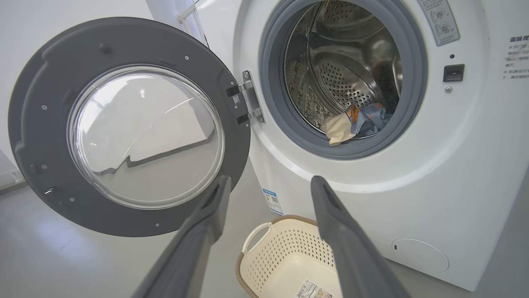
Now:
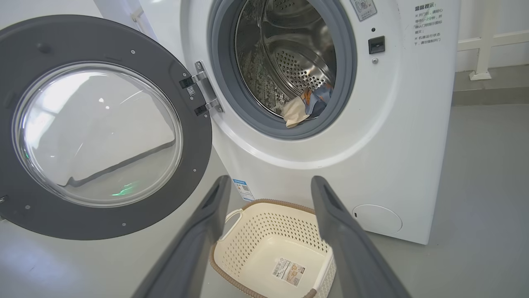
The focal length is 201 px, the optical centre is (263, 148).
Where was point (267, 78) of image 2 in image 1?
[308, 89]
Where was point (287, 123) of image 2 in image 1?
[331, 141]
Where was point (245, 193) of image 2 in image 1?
[273, 204]
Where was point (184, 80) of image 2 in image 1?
[231, 88]
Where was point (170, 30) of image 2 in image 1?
[224, 37]
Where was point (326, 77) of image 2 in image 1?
[372, 93]
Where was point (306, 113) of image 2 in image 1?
[351, 132]
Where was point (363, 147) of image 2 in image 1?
[418, 179]
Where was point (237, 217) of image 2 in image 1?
[266, 231]
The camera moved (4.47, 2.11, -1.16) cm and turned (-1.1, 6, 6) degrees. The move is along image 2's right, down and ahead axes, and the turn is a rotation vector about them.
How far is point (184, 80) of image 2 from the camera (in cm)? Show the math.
Match in image 1: (231, 88)
Lens distortion: small
Corrected for the turn = (231, 88) rotated by (1.1, -6, -6) degrees = (202, 87)
Parallax in x = 202 - 184 = 18 px
Pixels from centre = 202 - 263 = -61 px
Depth = (focal length * move right - pixels from centre * move ahead) / parallax = (201 * 4.47 - (-61) * (-1.16)) / 18 = (898.47 - 70.76) / 18 = 827.71 / 18 = 46.0 cm
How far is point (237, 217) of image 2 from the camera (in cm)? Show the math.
Match in image 1: (266, 231)
Lens distortion: small
Corrected for the turn = (266, 231) rotated by (1.1, -6, -6) degrees = (253, 227)
Parallax in x = 253 - 237 = 16 px
Pixels from centre = 253 - 263 = -10 px
Depth = (focal length * move right - pixels from centre * move ahead) / parallax = (201 * 4.47 - (-10) * (-1.16)) / 16 = (898.47 - 11.6) / 16 = 886.87 / 16 = 55.4 cm
